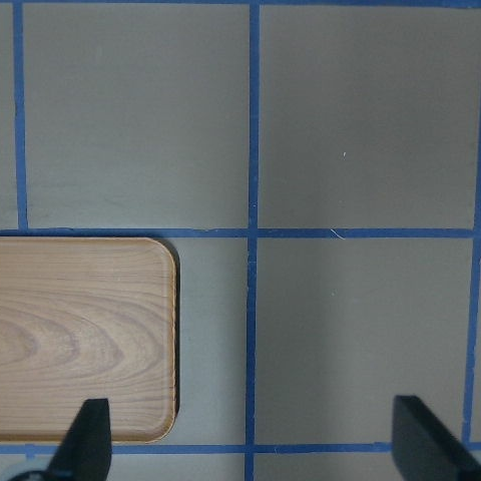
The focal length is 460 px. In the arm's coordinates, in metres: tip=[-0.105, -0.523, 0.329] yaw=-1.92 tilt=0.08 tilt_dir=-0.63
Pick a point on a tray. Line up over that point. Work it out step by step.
Tray: at (14, 330)
Spot straight below the gripper: (219, 283)
Error right in the image ≈ -0.222 m
Error up in the image ≈ -0.046 m
Image right, in the arm's axes = (cos(yaw), sin(yaw)) = (cos(-1.92), sin(-1.92)) = (-0.342, -0.940)
Image up, in the arm's axes = (-sin(yaw), cos(yaw)) = (0.940, -0.342)
Move = error right × image right + error up × image up = -0.222 × (-0.342, -0.940) + (-0.046) × (0.940, -0.342) = (0.033, 0.224) m
Goal = tip + move = (-0.105, -0.523) + (0.033, 0.224) = (-0.072, -0.299) m
Distance to move = √(0.033² + 0.224²) = 0.226 m
Lined up before moving (within 0.02 m)? 0.226 ≥ 0.02, so no
